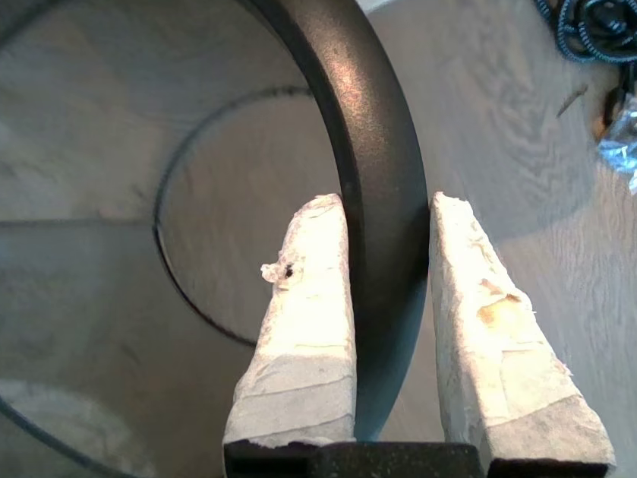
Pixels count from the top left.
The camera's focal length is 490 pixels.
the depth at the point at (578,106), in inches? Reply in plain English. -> From where the picture was taken, the point at (578,106) is about 36.7 in away.
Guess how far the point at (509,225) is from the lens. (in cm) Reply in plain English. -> In this image, the depth of the point at (509,225) is roughly 91.2 cm.
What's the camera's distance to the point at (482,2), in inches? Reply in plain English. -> From the viewpoint of this photo, the point at (482,2) is 34.2 in away.
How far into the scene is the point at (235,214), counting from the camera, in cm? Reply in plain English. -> The range from the camera to the point at (235,214) is 78.6 cm.
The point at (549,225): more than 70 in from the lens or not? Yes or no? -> no
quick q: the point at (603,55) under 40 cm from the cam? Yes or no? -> no
